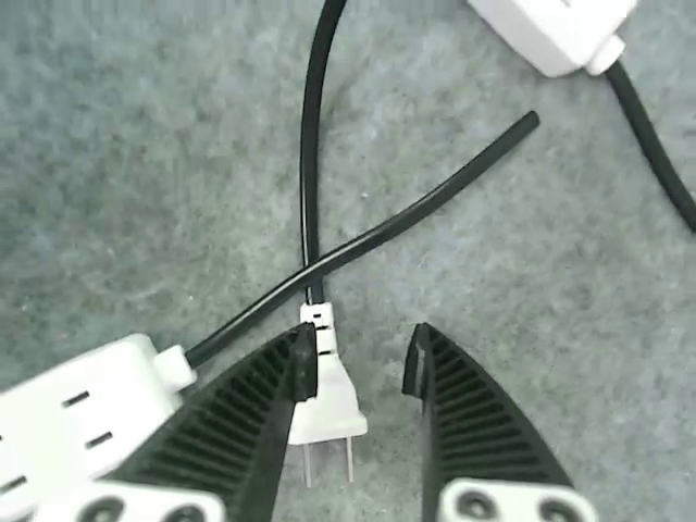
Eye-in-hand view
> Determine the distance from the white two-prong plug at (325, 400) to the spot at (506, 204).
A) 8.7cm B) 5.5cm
A
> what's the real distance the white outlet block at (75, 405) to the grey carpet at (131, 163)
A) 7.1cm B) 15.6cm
A
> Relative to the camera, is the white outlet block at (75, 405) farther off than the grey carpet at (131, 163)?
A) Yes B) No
B
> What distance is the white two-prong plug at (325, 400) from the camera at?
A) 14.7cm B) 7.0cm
A
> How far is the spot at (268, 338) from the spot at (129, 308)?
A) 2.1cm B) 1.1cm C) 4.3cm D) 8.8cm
C
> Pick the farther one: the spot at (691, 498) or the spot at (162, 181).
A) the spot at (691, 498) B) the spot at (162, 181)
A
